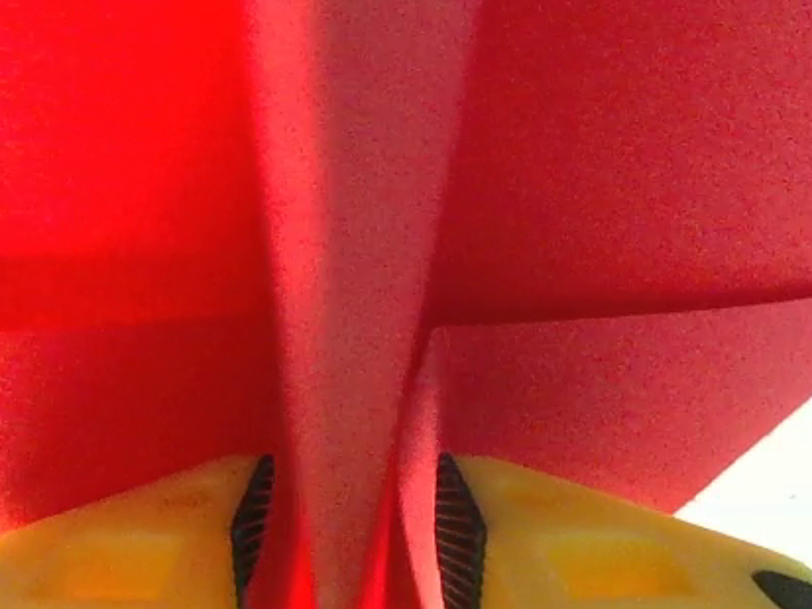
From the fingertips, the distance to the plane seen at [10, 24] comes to 7 cm.
